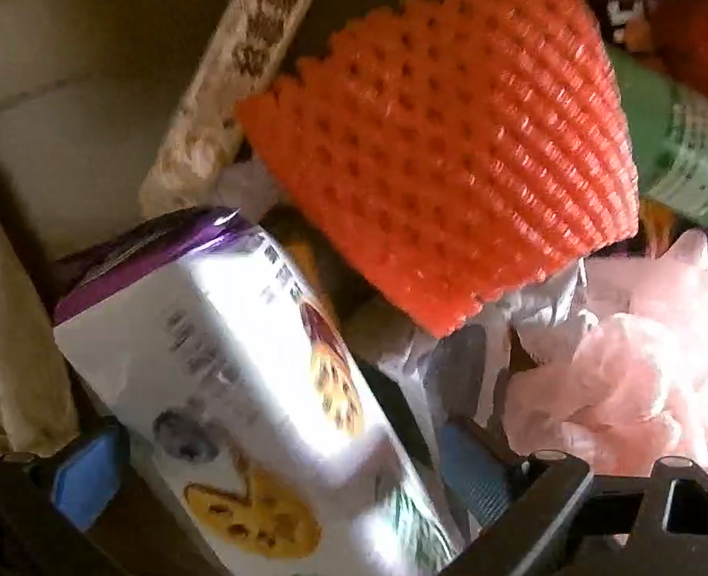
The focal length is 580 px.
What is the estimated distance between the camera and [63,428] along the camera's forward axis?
208 millimetres

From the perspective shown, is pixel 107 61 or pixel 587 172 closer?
pixel 587 172

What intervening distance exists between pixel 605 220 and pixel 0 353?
212 mm

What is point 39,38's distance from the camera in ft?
0.654

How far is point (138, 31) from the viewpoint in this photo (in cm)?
20.6

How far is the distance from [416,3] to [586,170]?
0.205 feet

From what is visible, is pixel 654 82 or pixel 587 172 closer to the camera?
pixel 587 172

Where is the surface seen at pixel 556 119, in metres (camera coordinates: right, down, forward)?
(0.052, -0.042, 0.137)

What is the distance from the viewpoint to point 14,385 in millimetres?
197

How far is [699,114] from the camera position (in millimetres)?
182

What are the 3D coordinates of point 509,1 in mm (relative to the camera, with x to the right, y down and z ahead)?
(42, -74, 136)

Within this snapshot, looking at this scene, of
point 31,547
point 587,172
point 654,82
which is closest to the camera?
point 31,547

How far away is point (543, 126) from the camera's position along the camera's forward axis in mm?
137

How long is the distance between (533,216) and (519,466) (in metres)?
0.062

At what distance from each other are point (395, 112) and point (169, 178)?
114 millimetres

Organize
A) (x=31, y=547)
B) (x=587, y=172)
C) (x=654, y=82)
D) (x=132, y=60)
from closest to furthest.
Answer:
(x=31, y=547)
(x=587, y=172)
(x=654, y=82)
(x=132, y=60)

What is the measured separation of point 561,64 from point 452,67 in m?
0.029

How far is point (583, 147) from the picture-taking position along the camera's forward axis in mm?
138

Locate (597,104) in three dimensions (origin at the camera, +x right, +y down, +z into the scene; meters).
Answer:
(0.064, -0.047, 0.137)

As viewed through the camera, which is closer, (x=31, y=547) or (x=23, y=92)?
(x=31, y=547)

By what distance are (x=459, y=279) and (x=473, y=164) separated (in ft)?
0.095

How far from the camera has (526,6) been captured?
0.135m

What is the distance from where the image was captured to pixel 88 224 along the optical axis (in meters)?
0.224
